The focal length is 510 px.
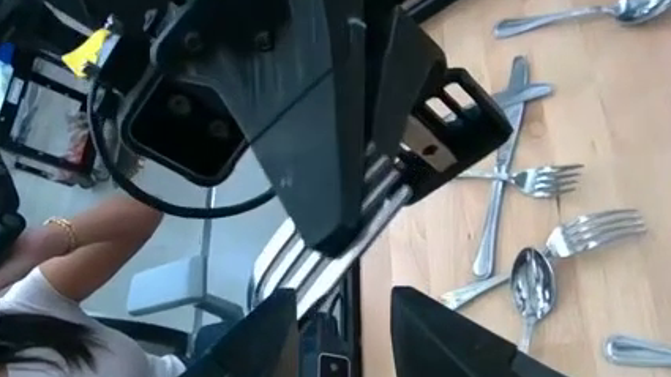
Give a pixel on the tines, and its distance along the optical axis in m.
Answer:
[379,216], 0.115 m

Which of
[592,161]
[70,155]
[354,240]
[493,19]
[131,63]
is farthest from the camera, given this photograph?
[70,155]

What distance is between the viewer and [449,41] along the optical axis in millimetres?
634

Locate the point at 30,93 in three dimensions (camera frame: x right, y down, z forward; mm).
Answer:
(-2311, -719, 3780)

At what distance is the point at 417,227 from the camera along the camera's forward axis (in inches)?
22.22

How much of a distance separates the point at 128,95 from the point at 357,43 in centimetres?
10.4

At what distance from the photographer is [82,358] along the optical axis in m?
0.72

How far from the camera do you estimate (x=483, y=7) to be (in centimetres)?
61.2

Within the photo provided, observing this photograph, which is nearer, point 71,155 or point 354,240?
point 354,240

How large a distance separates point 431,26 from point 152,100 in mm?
541

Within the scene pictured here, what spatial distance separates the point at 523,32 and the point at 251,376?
568 millimetres

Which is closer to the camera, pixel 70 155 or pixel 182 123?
pixel 182 123

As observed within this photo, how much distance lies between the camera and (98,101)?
0.19 meters

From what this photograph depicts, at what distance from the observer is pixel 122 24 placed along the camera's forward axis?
6.70 inches

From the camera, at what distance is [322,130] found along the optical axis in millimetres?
115

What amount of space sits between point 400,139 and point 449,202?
1.413 ft

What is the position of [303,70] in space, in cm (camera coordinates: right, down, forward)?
(-0.8, -2.8, 12.3)

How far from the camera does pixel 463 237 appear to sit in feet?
1.70

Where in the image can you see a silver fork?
(310, 250)
